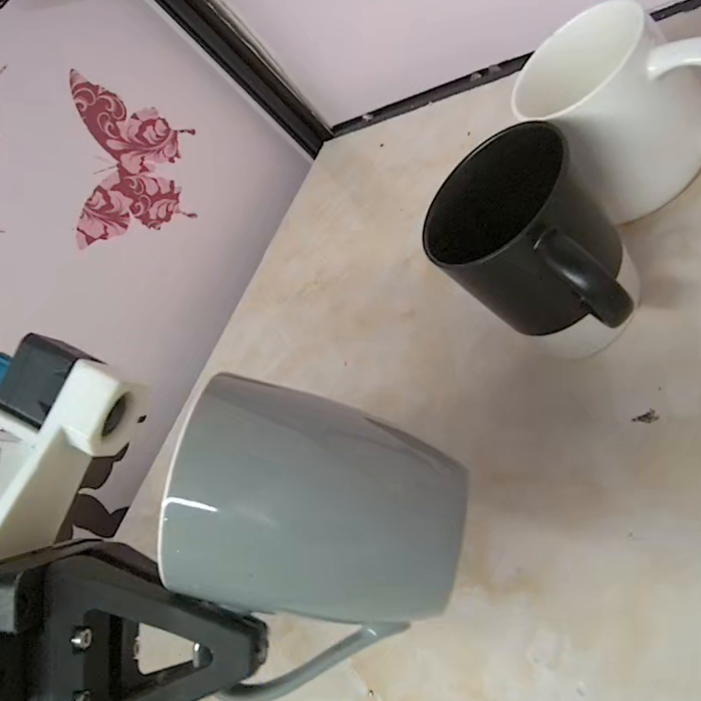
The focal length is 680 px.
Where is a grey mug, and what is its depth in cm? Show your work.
Pixel: (313, 508)
Edges: (161, 518), (450, 594)
Size in the image = sqrt((450 - 161)^2 + (594 - 518)^2) = 299 px
Physical size ≈ 10.0 cm
Distance = focal length * physical size / size in the image = 680 * 10.0 / 299 = 22.7 cm
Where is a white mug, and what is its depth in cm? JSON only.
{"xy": [609, 81], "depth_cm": 35.0}
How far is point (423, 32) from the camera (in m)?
0.670
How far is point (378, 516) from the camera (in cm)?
22.3
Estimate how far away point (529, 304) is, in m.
0.350
